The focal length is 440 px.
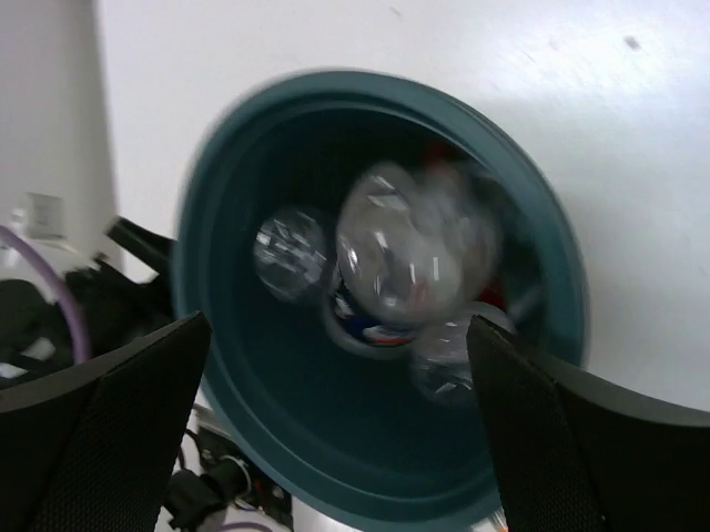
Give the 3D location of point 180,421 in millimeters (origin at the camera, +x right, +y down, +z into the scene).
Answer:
(-51, 44, 127)

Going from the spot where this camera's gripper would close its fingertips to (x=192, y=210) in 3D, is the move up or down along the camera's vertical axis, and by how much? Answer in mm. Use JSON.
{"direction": "up", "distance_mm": 53}

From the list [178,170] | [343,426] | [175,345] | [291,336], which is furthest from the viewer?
[178,170]

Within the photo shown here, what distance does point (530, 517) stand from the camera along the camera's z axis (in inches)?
3.72

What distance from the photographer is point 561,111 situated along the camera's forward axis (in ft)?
1.17

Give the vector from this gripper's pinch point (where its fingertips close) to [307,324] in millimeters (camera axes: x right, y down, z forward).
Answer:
(-29, 21, 170)

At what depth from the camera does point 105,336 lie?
0.33 metres

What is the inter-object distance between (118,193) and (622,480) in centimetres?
81.7

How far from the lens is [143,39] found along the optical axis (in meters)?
0.62

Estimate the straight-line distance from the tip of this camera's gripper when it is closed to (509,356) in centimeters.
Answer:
6.1

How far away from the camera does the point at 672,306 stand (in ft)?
1.12

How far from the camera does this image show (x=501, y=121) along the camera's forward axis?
15.15 inches

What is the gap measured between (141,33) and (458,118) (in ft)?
2.10

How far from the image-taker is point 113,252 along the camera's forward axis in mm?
769

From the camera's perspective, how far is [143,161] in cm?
67.6

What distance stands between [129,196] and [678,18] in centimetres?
73.1

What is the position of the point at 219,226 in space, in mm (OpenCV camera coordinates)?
(-84, -29, 269)

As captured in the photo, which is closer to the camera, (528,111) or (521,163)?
(521,163)

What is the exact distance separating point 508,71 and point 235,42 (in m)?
0.34

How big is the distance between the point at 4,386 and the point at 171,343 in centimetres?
23.1

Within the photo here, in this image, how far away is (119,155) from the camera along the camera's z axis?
0.71 meters

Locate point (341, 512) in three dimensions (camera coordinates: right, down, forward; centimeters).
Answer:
(-0.8, 13.3, 23.8)

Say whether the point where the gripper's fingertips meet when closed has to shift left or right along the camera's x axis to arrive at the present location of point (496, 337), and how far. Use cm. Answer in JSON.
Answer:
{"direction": "right", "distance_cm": 4.5}

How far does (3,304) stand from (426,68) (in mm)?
384

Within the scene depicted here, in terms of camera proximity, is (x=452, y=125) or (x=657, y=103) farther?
(x=657, y=103)

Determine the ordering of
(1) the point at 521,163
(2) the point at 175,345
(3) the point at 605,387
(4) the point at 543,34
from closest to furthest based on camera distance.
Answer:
(3) the point at 605,387 < (2) the point at 175,345 < (1) the point at 521,163 < (4) the point at 543,34

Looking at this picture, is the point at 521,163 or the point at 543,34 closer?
the point at 521,163
